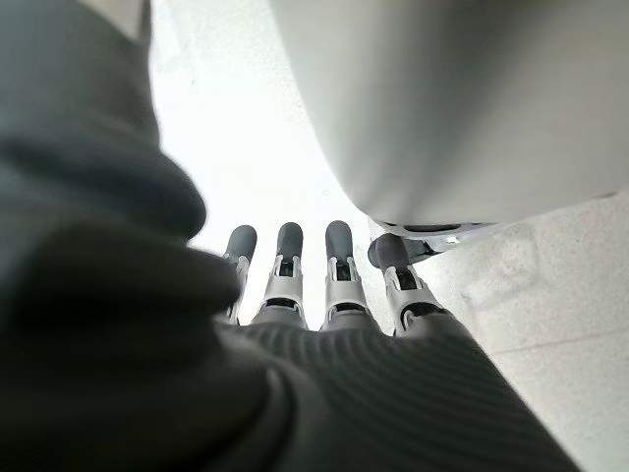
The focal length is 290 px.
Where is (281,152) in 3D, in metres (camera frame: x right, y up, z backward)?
(-0.012, 0.159, -0.544)

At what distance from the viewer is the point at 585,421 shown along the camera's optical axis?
1.279ft

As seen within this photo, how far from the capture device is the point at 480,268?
0.435 m

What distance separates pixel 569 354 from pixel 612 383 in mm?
63

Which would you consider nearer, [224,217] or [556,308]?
[556,308]

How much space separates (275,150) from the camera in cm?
54.8

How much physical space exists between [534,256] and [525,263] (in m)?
0.014

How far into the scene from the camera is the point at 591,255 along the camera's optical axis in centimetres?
38.0

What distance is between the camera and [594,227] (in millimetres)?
377

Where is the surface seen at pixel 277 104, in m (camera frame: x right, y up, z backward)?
(-0.020, 0.249, -0.543)

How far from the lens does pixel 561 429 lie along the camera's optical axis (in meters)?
0.402

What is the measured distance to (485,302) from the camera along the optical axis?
0.435 m

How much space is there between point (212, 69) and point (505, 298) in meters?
0.658

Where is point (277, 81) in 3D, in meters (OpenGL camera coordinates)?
(-0.019, 0.291, -0.541)

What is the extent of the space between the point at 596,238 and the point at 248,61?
0.620m

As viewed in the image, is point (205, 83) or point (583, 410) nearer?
point (583, 410)

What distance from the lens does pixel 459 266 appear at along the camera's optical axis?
0.445 m

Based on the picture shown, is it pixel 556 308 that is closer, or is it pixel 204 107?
pixel 556 308

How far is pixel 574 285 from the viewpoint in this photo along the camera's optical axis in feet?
1.281

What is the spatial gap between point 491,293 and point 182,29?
0.763 metres

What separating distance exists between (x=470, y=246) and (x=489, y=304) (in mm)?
91
